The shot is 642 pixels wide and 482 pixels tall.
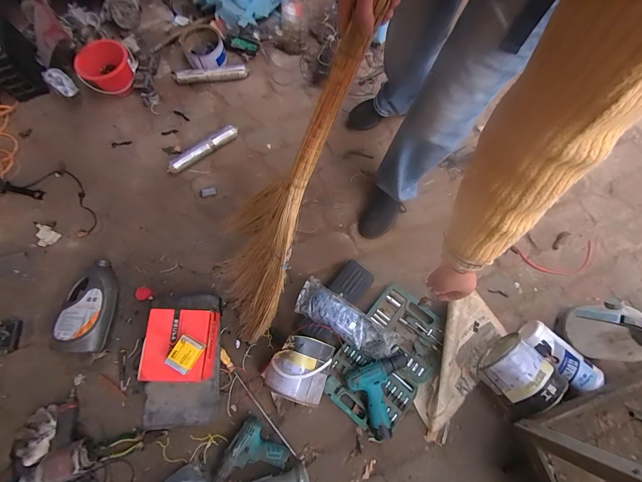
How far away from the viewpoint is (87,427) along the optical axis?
2.726ft

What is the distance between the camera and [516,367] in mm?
800

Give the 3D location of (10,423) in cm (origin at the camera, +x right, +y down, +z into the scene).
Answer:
(-81.4, 47.8, 81.4)

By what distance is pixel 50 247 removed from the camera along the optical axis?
0.970 meters

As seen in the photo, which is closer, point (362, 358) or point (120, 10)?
point (362, 358)

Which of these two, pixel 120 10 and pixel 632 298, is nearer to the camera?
pixel 632 298

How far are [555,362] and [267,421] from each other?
814 mm

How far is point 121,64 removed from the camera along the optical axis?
3.624ft

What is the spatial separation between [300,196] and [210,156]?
0.611 m

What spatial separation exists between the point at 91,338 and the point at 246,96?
3.145ft

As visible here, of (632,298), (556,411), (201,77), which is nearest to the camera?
(556,411)

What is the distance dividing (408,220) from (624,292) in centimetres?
71.6

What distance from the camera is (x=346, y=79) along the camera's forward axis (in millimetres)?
468

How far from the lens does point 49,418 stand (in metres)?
0.826

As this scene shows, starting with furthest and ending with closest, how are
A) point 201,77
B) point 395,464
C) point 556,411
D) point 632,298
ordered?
point 201,77 → point 632,298 → point 395,464 → point 556,411

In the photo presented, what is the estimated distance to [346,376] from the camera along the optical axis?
897 mm

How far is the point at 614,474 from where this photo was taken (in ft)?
1.803

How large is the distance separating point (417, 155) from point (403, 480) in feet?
2.837

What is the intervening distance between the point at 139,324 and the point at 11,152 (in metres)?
0.771

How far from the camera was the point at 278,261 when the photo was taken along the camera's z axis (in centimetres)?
72.0

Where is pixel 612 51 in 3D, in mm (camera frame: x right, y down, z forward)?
(180, -117, 192)

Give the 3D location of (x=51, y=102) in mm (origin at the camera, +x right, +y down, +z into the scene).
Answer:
(-1011, -521, 1164)

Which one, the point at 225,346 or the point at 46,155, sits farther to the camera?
the point at 46,155
